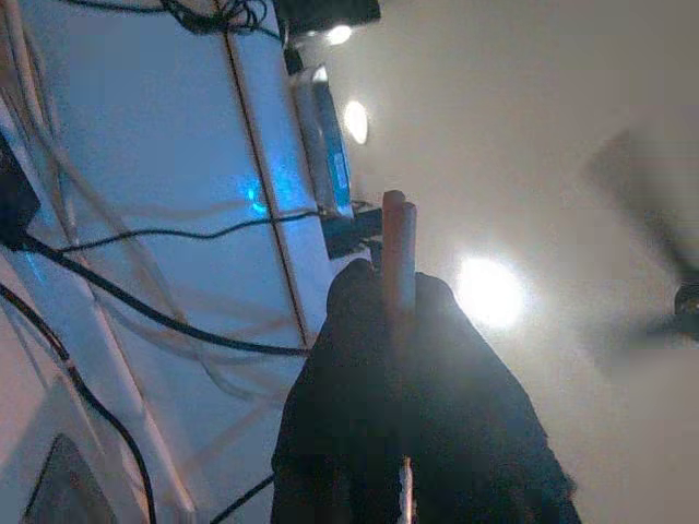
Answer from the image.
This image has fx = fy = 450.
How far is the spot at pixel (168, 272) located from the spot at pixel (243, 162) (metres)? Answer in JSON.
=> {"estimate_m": 0.115}
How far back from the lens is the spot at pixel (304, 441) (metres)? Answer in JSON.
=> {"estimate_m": 0.062}
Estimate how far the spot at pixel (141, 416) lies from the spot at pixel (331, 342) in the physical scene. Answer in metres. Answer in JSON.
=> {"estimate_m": 0.425}
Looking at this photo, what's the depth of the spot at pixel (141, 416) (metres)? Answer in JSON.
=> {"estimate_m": 0.424}
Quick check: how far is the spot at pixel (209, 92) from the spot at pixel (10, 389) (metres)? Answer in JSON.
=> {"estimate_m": 0.250}
